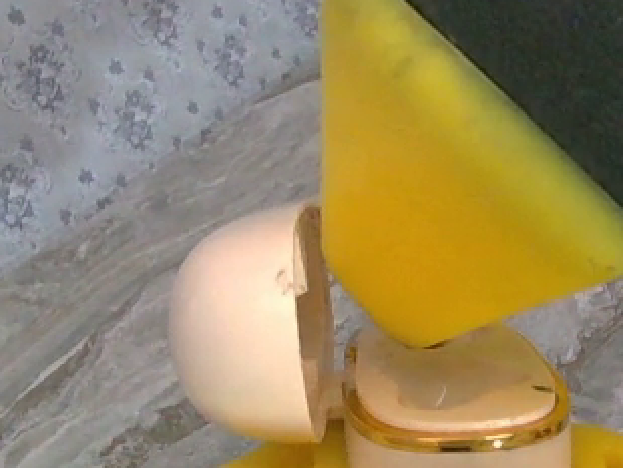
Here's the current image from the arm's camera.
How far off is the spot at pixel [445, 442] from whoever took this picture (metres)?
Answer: Roughly 0.067 m.
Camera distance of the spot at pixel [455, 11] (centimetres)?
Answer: Maybe 5.2 cm.
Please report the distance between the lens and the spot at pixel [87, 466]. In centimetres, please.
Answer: 40.8 cm from the camera.
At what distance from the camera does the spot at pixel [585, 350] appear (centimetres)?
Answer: 39.1 cm or so.
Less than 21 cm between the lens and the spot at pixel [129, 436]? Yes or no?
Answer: No.
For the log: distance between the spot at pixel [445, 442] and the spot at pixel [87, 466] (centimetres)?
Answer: The distance is about 37.2 cm.
